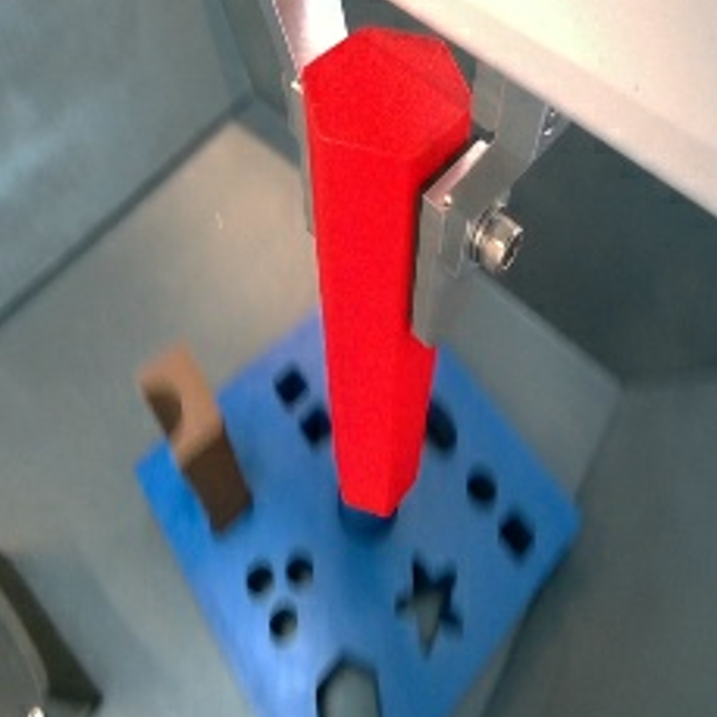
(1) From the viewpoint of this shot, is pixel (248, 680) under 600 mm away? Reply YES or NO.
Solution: YES
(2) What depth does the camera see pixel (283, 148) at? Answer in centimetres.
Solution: I'd estimate 55.1 cm.
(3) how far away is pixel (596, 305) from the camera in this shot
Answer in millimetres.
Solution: I'd say 427 mm.
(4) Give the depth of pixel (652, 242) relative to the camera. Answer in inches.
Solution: Maybe 14.5 in.
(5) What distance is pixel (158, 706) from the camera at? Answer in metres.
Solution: I'd estimate 0.337 m.
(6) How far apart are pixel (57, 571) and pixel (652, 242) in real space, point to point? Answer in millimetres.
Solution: Estimated: 490 mm.
